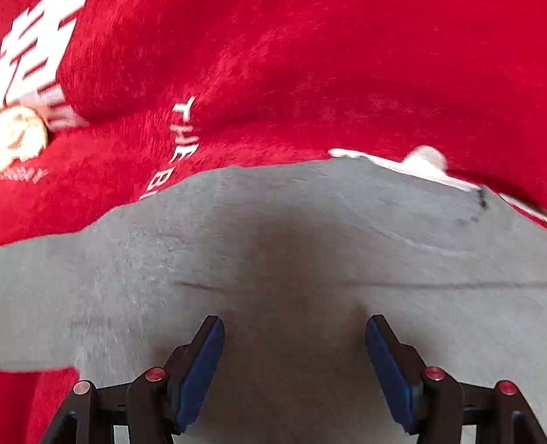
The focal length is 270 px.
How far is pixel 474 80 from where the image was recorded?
0.464 feet

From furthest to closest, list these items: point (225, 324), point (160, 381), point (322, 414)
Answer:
1. point (225, 324)
2. point (322, 414)
3. point (160, 381)

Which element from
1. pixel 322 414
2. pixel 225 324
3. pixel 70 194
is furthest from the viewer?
pixel 70 194

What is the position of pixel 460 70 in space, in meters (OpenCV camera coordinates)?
(0.136, -0.120, 0.142)

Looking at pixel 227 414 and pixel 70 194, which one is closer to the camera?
pixel 227 414

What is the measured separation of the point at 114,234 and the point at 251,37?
0.621ft

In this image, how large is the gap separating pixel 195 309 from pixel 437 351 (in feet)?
0.430

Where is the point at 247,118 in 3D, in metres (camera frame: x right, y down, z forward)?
(-0.026, -0.099, 0.244)

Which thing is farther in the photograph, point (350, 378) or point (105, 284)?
point (105, 284)

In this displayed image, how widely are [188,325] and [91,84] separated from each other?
0.966 feet

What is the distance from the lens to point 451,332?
115 mm

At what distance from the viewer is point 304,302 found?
0.440 feet

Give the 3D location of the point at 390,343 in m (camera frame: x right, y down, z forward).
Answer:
(0.043, 0.044, 0.086)

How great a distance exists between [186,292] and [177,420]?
0.087 meters

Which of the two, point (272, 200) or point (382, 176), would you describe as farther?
point (382, 176)

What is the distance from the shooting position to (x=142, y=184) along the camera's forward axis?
26.8cm

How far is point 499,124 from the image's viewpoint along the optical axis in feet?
0.500

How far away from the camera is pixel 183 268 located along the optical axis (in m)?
0.151

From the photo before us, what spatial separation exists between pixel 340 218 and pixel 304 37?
0.462 feet

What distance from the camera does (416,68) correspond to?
0.157 meters

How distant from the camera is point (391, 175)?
0.679 feet

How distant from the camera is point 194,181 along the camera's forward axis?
0.207m

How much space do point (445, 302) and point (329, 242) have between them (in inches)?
3.16
